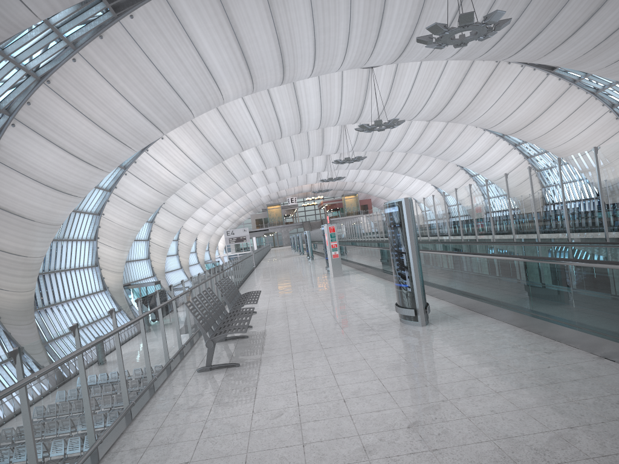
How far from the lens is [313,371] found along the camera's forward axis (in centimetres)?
601

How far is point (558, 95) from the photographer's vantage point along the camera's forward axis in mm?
45952

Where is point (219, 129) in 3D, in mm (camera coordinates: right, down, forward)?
(-7586, -8601, 45000)

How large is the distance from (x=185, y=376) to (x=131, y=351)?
108 centimetres

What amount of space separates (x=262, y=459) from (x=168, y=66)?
26.1 meters

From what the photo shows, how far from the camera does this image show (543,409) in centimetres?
398

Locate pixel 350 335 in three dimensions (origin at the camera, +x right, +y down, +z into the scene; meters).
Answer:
(0.60, 1.51, 7.80)

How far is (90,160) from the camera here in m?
29.6

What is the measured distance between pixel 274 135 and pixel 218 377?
147 ft

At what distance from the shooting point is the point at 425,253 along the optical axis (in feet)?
36.6

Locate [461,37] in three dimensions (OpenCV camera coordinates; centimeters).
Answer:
(673, -861, 2375)

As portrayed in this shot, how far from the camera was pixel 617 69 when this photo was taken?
34.3 meters

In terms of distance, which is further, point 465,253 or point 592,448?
point 465,253

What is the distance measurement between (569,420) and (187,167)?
45.9m

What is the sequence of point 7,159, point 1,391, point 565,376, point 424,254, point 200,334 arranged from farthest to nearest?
point 7,159, point 424,254, point 200,334, point 565,376, point 1,391

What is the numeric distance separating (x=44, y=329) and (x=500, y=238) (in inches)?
1233

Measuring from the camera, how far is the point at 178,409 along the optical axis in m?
5.27

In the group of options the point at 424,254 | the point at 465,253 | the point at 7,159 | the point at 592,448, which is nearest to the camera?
the point at 592,448

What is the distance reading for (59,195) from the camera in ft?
97.5

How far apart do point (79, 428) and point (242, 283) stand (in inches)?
674

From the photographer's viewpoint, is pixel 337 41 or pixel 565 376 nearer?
pixel 565 376

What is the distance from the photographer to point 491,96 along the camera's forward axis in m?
47.1

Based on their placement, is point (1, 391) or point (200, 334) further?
point (200, 334)
